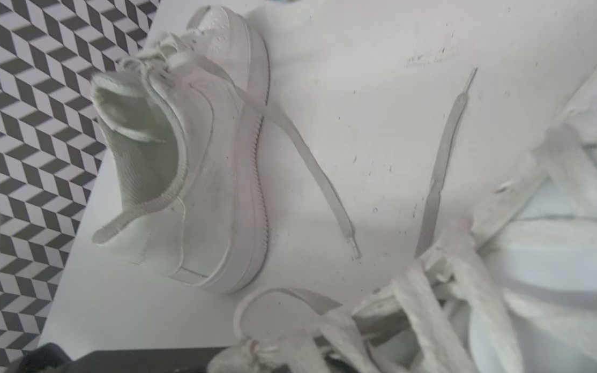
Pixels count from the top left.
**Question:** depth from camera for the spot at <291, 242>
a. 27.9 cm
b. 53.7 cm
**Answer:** a.

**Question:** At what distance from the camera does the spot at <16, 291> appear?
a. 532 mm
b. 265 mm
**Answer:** a.

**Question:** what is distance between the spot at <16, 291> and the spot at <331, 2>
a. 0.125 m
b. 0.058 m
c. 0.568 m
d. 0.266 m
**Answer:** c.

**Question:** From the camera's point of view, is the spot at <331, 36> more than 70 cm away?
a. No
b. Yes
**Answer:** a.

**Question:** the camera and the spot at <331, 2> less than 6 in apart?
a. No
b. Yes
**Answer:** a.

